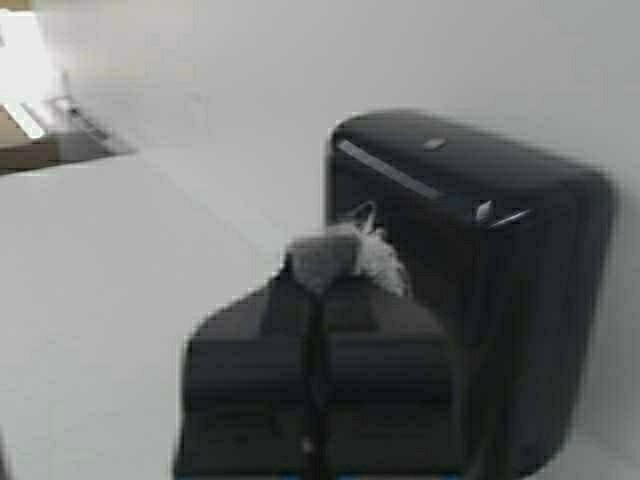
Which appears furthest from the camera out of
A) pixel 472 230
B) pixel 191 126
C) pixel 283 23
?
pixel 191 126

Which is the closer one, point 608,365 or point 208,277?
point 608,365

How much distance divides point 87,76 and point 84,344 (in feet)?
3.826

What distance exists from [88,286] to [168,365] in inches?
11.58

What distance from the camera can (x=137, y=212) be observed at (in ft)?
4.606

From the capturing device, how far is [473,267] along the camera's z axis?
1.666 feet

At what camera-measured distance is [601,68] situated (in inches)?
20.69

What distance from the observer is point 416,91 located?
0.715 metres

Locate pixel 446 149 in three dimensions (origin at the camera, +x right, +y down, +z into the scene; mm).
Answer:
(90, -71, 590)

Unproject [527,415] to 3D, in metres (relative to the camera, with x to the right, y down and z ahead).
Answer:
(0.168, 0.177, 0.604)

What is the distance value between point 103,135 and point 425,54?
1.492 meters

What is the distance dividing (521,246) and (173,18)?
0.952 m

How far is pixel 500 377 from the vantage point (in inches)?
21.84

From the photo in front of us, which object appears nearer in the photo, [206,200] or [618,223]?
[618,223]

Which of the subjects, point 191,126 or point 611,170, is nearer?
point 611,170

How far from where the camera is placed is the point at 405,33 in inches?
27.64

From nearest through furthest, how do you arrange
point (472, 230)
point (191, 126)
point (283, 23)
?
point (472, 230) → point (283, 23) → point (191, 126)

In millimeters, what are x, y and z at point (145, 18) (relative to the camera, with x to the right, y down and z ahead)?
(-425, -439, 1351)

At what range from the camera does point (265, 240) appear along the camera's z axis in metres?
1.154

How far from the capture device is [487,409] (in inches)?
22.31

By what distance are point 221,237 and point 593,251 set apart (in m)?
0.870

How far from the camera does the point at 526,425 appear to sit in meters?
0.610

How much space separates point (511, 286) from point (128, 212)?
1081 mm
